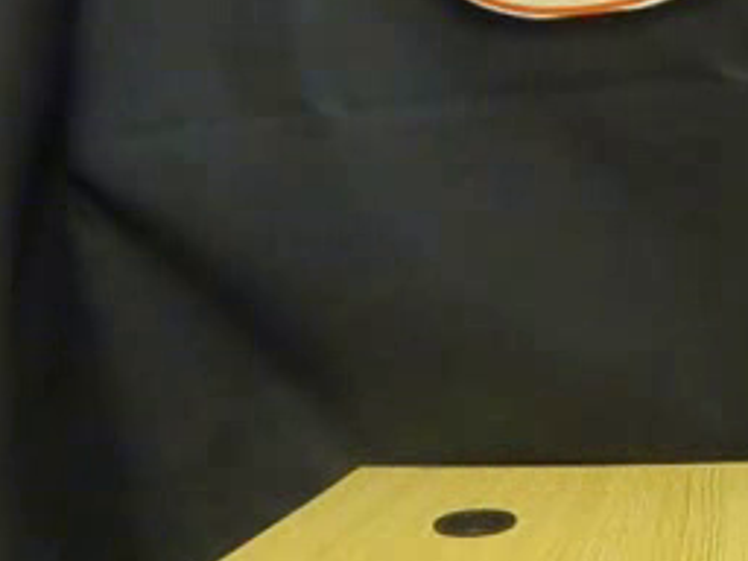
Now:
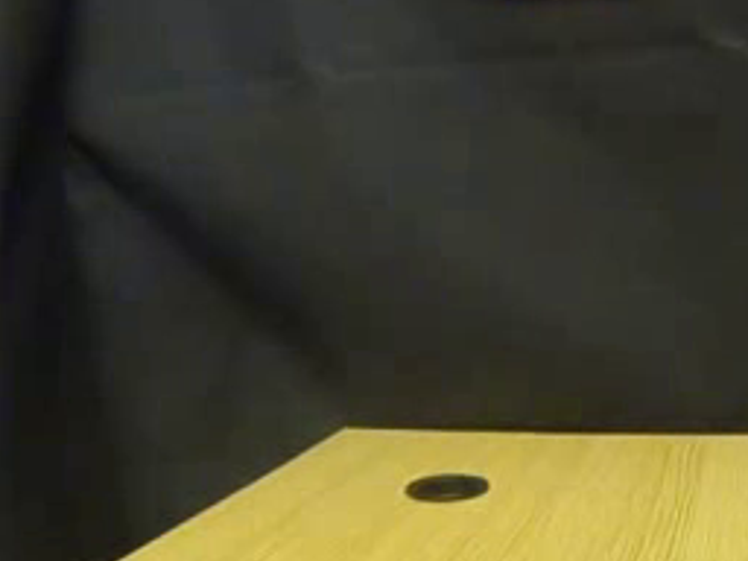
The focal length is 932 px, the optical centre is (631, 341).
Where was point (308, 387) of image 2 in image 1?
[323, 426]
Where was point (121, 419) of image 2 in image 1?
[136, 462]
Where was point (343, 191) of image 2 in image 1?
[356, 228]
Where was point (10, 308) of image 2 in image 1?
[23, 349]
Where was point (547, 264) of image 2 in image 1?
[564, 297]
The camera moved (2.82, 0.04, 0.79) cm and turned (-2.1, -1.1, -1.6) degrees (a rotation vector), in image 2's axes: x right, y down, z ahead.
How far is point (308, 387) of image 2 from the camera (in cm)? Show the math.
Same point in image 1: (323, 426)
Lens distortion: too large to triangulate
Depth by eye ≈ 80.8 cm
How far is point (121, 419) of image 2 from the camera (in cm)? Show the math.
Same point in image 1: (136, 462)
Lens distortion: too large to triangulate
Depth by eye ≈ 79.1 cm
